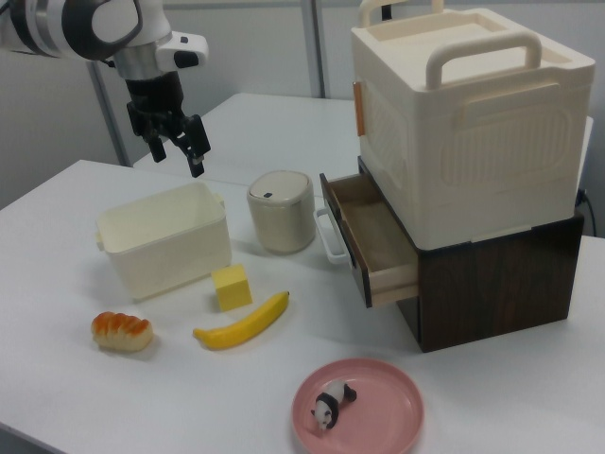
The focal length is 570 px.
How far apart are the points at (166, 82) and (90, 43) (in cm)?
14.9
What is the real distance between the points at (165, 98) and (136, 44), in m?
0.086
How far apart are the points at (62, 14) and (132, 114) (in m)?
0.259
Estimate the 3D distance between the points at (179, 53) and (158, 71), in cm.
3.8
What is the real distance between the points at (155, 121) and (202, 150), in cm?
8.9
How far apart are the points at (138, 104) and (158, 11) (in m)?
0.134
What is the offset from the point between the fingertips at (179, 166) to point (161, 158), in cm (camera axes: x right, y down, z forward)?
-3.4, -1.6, 2.1
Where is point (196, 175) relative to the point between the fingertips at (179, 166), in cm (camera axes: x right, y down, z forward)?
3.4, 1.7, -3.3
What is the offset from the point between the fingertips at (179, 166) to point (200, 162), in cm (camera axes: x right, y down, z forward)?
4.3, -0.3, -4.4
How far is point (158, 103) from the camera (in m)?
0.819
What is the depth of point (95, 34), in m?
0.671
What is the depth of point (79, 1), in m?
0.654
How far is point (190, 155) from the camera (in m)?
0.865
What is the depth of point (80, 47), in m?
0.676
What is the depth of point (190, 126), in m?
0.829
